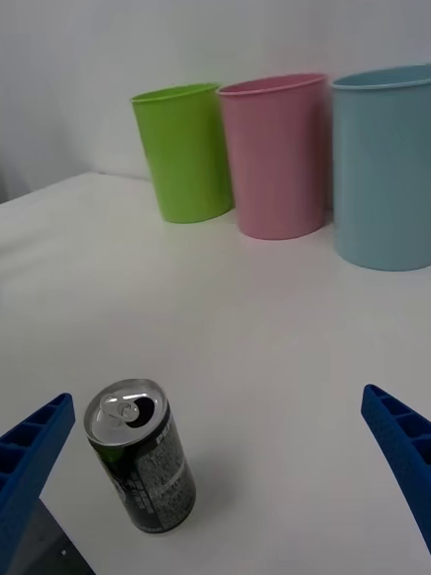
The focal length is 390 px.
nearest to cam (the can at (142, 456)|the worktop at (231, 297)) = The can
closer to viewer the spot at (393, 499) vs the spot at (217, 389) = The spot at (393, 499)
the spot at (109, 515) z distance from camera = 28.8 centimeters
